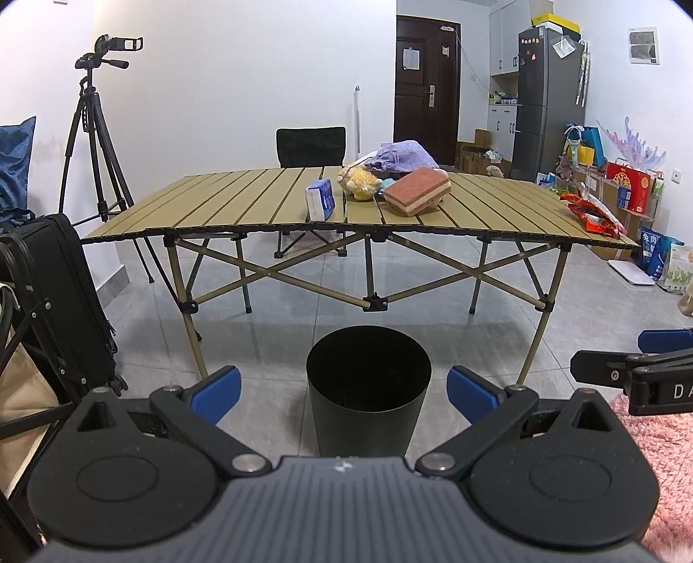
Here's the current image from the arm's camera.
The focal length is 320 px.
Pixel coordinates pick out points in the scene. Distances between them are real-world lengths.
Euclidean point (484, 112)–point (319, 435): 459.6 centimetres
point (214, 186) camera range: 75.9 centimetres
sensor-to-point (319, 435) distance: 55.1 centimetres
